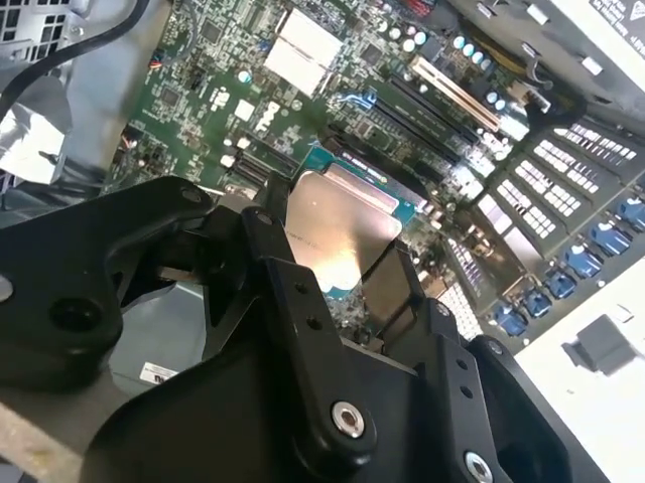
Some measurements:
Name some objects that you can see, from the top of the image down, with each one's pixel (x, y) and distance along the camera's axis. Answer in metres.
1. black cable: [188, 48]; 0.292 m
2. green motherboard: [264, 78]; 0.304 m
3. black cable: [24, 79]; 0.238 m

